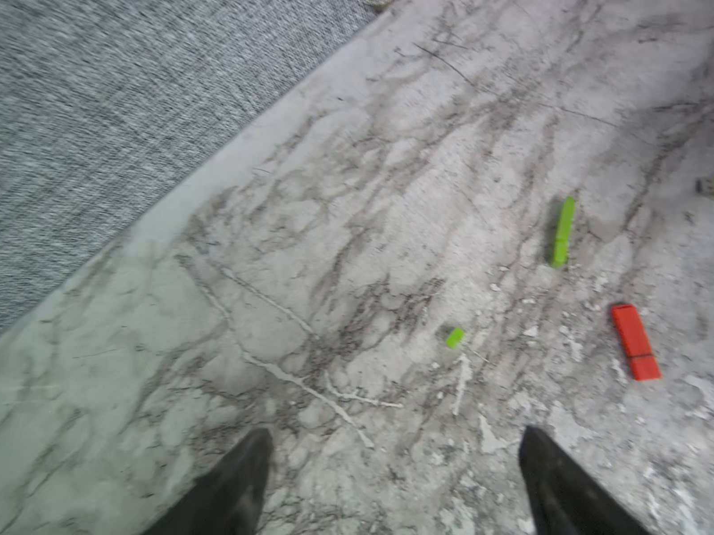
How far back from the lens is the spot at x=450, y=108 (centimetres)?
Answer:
33 cm
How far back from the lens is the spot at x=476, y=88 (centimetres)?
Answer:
33 cm
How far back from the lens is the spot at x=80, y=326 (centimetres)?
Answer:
38 cm
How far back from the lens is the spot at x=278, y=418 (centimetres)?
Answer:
28 cm
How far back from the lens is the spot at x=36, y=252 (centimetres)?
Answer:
41 cm
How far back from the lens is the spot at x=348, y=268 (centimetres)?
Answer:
31 cm
